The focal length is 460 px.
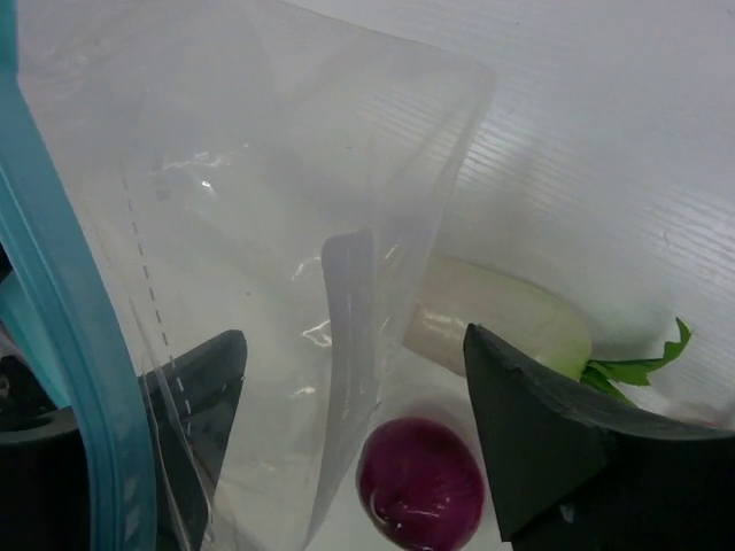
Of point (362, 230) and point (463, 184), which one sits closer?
point (463, 184)

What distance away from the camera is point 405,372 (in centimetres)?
29.9

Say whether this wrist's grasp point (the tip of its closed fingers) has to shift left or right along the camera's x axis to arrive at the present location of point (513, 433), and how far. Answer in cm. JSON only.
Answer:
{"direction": "right", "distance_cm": 3.7}

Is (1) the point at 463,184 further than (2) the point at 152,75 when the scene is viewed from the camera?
No

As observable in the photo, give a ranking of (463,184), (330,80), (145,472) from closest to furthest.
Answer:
(145,472) < (463,184) < (330,80)

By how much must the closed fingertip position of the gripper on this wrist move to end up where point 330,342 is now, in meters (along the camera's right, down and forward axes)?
(-0.023, 0.025, 0.169)

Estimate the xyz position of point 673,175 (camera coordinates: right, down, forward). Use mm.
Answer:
(149, -51, 221)

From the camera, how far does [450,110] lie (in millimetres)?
265

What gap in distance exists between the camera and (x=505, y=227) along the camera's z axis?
25.9 centimetres

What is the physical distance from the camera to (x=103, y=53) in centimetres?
38.3

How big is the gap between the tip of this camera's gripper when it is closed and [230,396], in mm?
42

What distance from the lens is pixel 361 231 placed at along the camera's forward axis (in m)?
0.297

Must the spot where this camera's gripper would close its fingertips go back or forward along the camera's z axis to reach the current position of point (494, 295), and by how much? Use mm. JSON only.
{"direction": "forward", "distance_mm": 75}

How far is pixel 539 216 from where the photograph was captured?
25.1 cm

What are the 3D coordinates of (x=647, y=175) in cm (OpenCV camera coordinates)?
(13.9, -5.2, 22.6)

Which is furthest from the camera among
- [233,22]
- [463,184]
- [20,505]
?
[233,22]

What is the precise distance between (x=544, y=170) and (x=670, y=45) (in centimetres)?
7.8

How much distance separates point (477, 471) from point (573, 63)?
0.226m

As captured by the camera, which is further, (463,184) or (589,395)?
(463,184)

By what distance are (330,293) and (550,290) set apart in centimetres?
14.2

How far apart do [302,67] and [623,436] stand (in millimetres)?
301

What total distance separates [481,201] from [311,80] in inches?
5.49

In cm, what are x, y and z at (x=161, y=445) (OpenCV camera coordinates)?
(-4.1, 3.3, 8.9)

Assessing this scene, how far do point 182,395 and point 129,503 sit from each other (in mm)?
26

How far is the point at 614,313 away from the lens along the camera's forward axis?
0.239 metres

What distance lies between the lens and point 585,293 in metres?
0.245

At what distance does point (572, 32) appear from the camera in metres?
0.233
